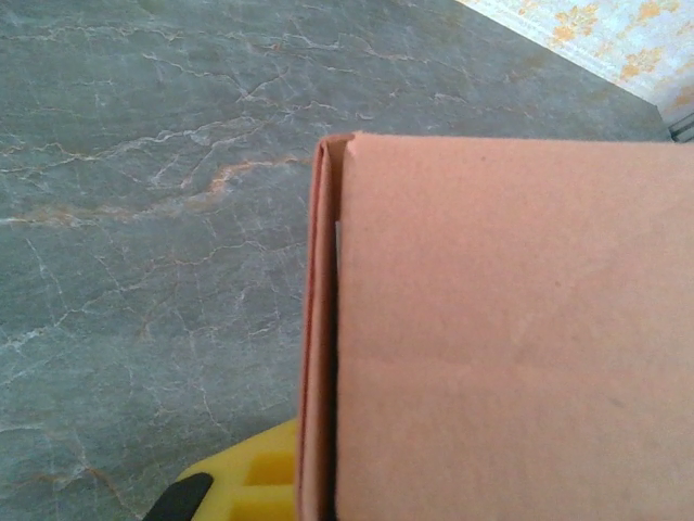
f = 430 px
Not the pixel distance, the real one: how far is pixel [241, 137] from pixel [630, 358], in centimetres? 23.5
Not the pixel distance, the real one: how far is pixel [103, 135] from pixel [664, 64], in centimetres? 68.1
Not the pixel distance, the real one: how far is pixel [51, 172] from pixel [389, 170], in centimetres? 19.5
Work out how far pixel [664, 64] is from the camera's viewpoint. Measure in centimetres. 56.2
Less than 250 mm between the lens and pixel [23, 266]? yes
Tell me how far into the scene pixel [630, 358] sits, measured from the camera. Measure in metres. 0.038
